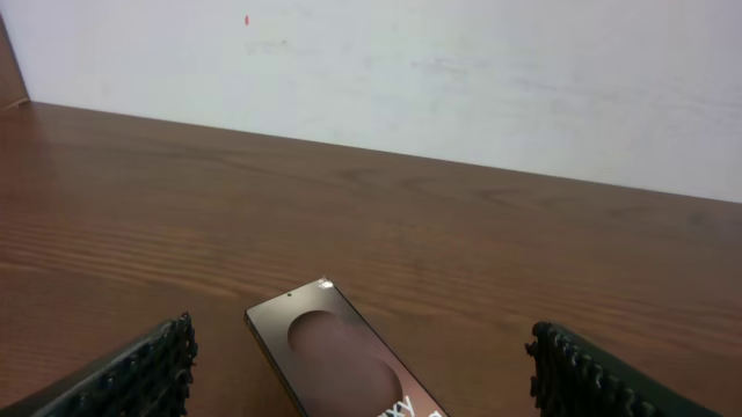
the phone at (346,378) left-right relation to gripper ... left
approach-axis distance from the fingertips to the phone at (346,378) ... 109 millimeters
